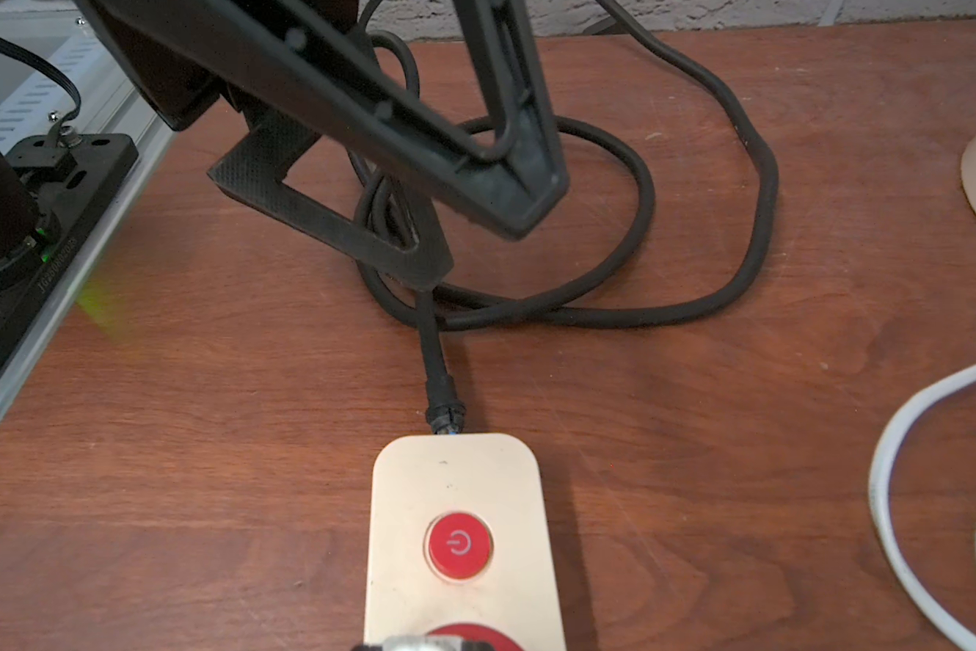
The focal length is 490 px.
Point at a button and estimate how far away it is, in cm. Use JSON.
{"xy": [461, 543], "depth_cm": 12.5}
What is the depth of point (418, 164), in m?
0.089
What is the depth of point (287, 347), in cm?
19.6
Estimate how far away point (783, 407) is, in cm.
16.6
